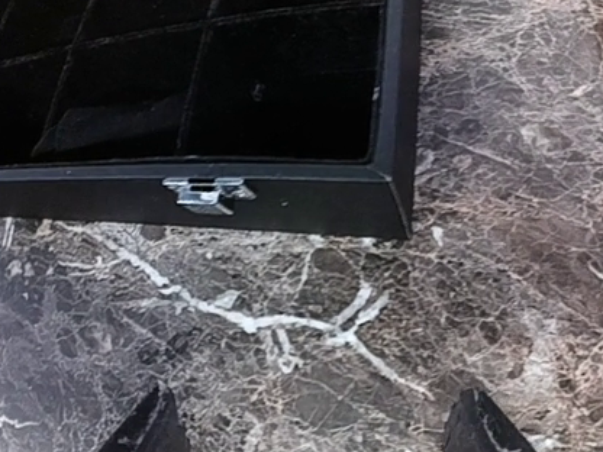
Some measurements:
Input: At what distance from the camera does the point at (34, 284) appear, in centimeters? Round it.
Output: 30 centimeters, roughly.
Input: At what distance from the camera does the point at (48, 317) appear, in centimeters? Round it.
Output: 29 centimeters, roughly.
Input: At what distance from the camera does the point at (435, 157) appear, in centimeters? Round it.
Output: 25 centimeters, roughly.
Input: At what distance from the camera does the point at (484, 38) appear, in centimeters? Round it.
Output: 28 centimeters, roughly.
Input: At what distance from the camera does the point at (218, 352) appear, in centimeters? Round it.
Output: 25 centimeters, roughly.
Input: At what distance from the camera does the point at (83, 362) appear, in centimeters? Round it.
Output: 27 centimeters, roughly.
